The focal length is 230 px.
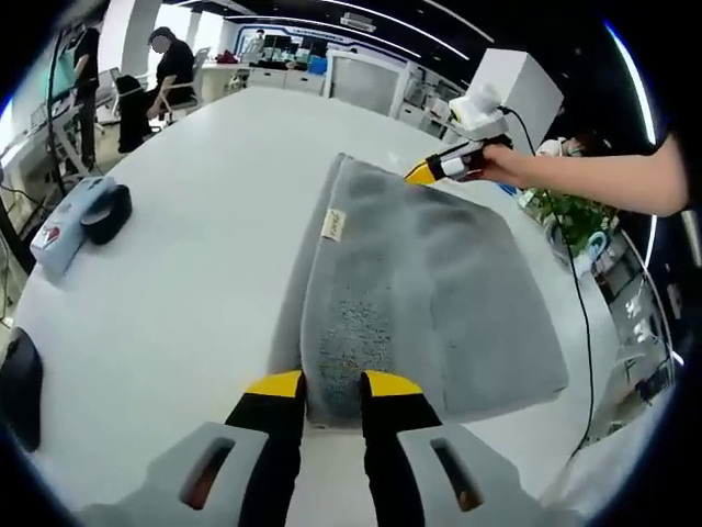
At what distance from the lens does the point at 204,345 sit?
11.6 cm

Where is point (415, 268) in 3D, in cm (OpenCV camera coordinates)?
(6.6, 0.1, 20.3)

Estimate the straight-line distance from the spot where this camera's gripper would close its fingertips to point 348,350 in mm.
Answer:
14

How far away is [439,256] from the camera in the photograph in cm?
22.4

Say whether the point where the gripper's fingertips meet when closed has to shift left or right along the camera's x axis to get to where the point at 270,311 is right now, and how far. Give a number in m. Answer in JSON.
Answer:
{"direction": "left", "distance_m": 0.045}

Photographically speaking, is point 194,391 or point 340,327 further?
point 340,327

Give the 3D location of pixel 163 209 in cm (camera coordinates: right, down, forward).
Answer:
(-17.0, -5.6, 16.9)

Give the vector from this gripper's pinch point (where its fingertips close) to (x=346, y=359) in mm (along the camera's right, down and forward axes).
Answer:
(5, 5, 8)

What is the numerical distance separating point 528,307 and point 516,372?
8.7 centimetres

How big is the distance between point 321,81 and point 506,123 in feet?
8.195

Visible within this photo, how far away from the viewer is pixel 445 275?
0.207 metres

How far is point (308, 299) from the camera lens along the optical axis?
154 mm

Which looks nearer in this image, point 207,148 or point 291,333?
point 291,333

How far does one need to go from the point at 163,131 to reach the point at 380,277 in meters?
0.449

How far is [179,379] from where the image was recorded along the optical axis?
9.7 centimetres

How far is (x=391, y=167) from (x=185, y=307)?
384mm

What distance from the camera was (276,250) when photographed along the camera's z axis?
18.1 cm

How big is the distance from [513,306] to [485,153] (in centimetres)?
21.5

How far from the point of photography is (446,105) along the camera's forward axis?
8.312ft

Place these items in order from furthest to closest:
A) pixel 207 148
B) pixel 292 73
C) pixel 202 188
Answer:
pixel 292 73 → pixel 207 148 → pixel 202 188

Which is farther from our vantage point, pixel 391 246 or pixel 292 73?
pixel 292 73

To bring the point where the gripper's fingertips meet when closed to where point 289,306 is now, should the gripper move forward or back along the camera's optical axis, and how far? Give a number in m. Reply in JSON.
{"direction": "forward", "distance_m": 0.029}

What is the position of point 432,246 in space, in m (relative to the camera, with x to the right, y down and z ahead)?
(0.096, -0.022, 0.233)

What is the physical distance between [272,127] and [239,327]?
1.262 ft

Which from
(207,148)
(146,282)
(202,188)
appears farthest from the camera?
(207,148)

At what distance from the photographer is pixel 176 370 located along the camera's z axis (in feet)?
0.326

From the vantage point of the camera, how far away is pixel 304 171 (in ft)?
0.915
